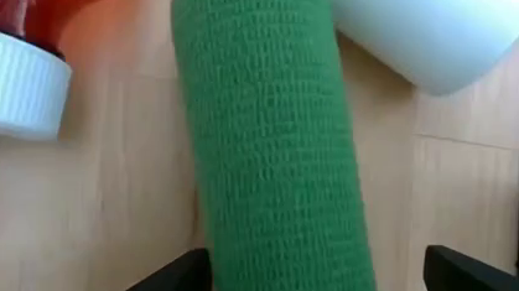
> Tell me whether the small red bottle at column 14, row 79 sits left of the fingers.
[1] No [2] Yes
2
